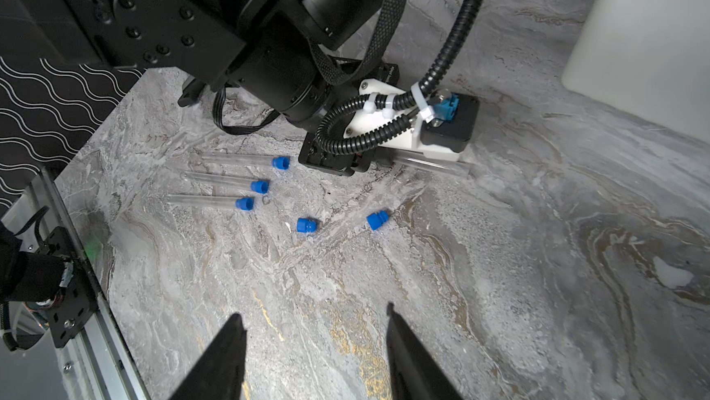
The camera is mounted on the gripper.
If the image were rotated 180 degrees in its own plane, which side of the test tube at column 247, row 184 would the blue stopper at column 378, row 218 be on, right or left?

Left

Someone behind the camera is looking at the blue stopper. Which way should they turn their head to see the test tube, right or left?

Left

